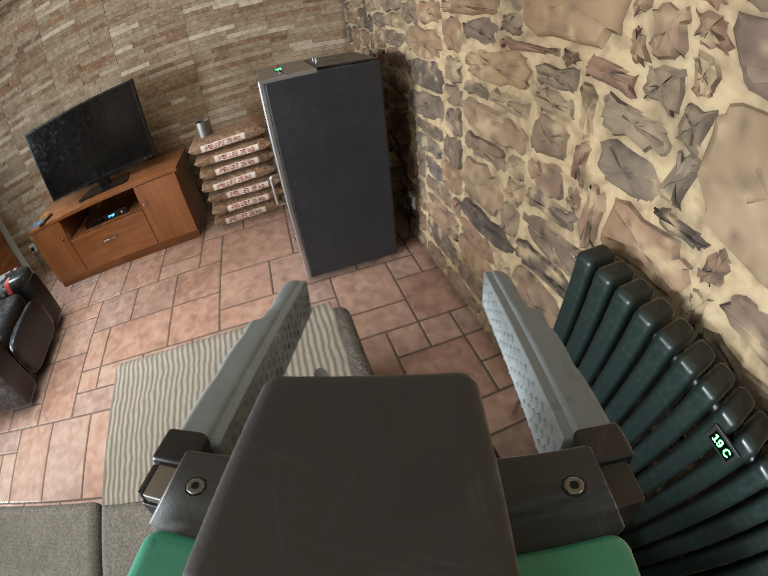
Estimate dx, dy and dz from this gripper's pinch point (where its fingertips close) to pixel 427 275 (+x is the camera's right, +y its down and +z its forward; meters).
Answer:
(0.231, -0.070, 1.815)

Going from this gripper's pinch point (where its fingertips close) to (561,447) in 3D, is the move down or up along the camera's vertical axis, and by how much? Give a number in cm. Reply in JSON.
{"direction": "down", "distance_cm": 3.5}

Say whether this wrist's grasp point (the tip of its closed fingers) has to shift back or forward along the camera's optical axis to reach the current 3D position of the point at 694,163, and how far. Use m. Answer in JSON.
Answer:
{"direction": "forward", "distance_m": 0.303}

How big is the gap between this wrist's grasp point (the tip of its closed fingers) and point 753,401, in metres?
0.70

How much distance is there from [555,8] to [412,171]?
4.409ft

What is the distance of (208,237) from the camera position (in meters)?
2.52

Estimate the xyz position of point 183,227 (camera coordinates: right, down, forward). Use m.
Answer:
(-1.488, -0.449, 2.417)

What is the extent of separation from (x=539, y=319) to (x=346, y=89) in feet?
5.21

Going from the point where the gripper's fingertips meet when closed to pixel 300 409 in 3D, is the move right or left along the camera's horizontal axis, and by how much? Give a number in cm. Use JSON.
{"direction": "left", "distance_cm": 1.6}

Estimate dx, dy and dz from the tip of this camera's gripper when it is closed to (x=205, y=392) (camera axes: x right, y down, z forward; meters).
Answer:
(-0.057, 0.029, -0.073)

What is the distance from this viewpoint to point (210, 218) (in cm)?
273.3

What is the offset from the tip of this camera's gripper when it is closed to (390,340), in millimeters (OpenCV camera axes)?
(25, 240, 1511)

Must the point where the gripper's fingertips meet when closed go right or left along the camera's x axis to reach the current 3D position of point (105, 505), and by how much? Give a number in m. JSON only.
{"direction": "left", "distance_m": 0.832}

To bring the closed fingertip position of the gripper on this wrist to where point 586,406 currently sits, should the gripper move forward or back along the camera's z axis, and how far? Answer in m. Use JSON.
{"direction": "back", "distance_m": 0.090}

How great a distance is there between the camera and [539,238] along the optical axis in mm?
1051

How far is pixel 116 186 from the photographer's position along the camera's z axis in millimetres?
2095

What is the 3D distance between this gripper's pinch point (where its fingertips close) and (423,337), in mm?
1530

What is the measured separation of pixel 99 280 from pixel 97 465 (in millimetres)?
1668

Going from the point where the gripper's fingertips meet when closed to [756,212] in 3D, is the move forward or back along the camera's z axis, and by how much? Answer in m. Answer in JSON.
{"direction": "forward", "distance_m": 0.199}

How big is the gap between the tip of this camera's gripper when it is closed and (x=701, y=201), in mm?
687
